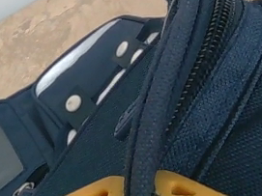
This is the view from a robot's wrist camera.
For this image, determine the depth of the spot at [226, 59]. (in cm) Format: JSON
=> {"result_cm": 10.9}
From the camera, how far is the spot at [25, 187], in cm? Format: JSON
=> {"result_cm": 30.5}
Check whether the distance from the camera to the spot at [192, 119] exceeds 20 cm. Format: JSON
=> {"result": false}
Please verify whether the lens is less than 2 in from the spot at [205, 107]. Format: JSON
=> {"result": false}
